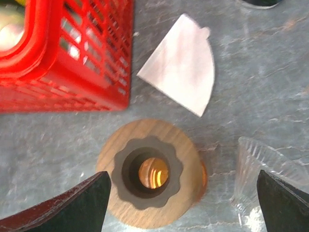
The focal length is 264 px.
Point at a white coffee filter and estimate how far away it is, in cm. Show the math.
Location: (182, 64)
Edges: (168, 97), (210, 33)
Span in pixels = sqrt((210 - 168)^2 + (97 - 33)^2) = 77 px
True span ≈ 11.3 cm
Depth = focal length * true span / span in pixels = 264 * 11.3 / 77 = 38.7 cm
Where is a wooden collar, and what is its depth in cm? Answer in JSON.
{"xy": [151, 174], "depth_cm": 26.1}
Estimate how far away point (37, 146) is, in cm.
41.6
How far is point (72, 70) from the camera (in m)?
0.22
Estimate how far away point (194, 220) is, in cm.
36.7
